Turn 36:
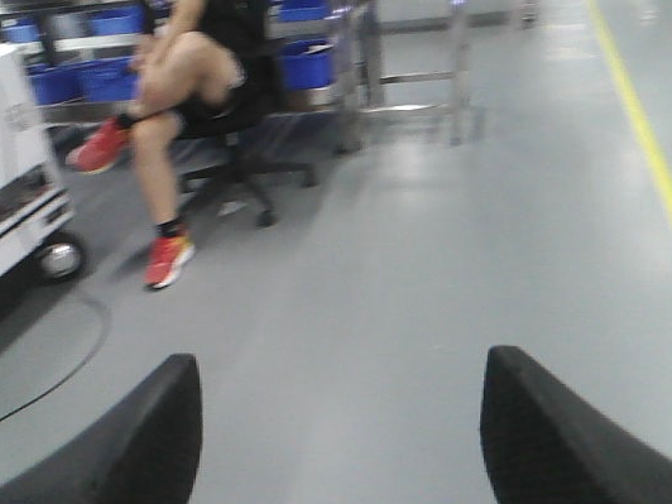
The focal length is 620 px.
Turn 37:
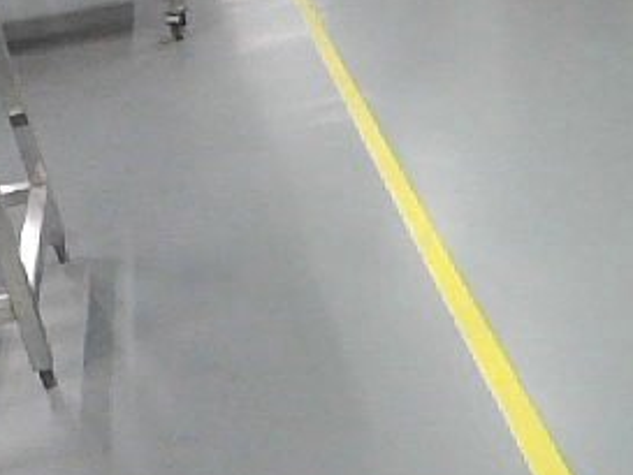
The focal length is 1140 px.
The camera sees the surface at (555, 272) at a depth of 228 centimetres.
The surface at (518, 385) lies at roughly 194 centimetres from the camera.
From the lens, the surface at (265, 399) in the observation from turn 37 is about 203 centimetres away.
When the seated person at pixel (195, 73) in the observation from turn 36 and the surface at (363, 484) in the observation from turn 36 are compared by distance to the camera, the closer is the surface at (363, 484) in the observation from turn 36.
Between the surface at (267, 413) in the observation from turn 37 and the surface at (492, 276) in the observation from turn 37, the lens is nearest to the surface at (267, 413) in the observation from turn 37.
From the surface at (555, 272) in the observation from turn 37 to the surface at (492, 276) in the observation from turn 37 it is 13 centimetres.
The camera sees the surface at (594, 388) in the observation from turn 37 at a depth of 191 centimetres.
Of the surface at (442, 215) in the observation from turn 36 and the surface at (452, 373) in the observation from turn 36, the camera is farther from the surface at (442, 215) in the observation from turn 36.
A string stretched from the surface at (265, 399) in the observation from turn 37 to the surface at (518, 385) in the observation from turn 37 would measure 45 centimetres.
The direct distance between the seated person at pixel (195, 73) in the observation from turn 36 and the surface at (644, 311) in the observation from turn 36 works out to 152 centimetres.
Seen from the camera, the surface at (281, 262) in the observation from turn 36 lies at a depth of 213 centimetres.
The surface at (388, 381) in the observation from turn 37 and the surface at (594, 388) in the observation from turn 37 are 36 centimetres apart.
